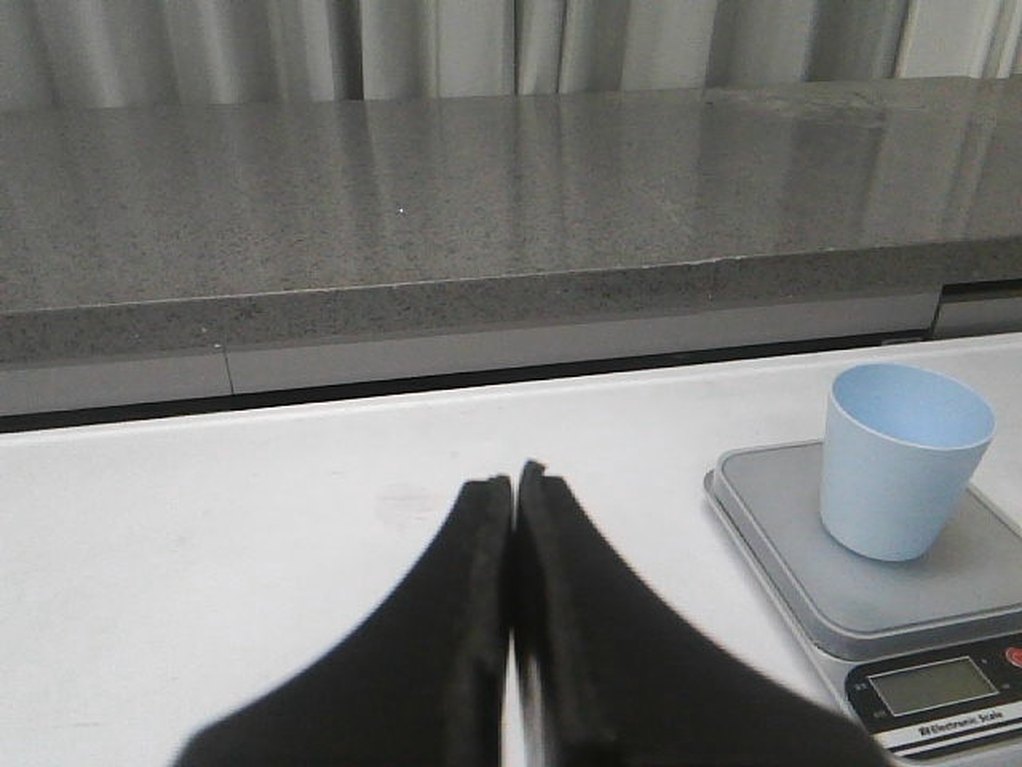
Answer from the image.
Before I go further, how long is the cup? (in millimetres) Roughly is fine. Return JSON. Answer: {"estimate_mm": 101}
